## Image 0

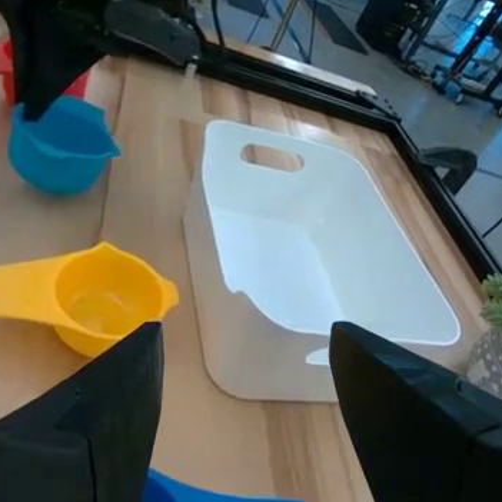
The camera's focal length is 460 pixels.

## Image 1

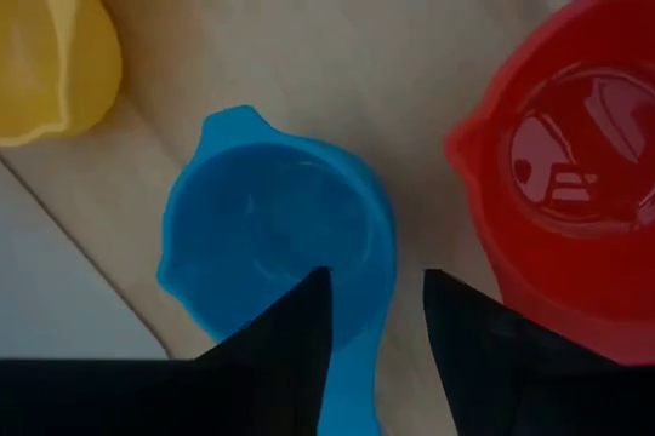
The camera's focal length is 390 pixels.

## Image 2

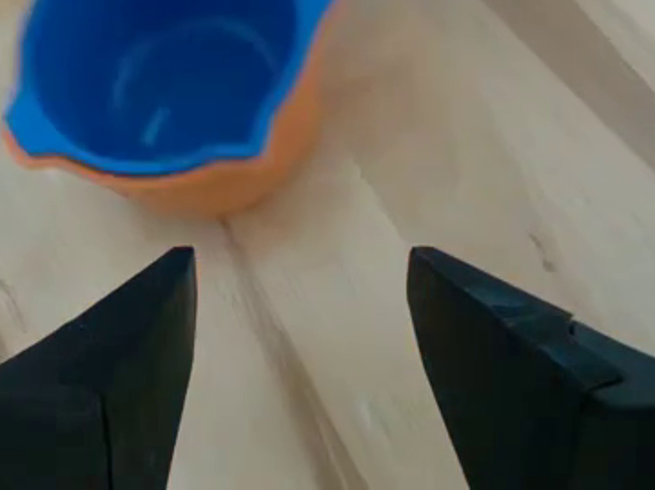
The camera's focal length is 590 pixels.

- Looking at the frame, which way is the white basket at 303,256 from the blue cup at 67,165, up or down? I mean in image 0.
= down
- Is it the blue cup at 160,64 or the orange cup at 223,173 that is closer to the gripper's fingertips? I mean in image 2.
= orange cup
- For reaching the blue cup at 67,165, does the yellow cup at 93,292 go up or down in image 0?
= up
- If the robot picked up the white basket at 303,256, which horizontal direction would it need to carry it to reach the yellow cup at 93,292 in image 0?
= left
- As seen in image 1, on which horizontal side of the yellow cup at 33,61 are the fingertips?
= right
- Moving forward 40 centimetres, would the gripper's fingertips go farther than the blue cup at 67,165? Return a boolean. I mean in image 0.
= true
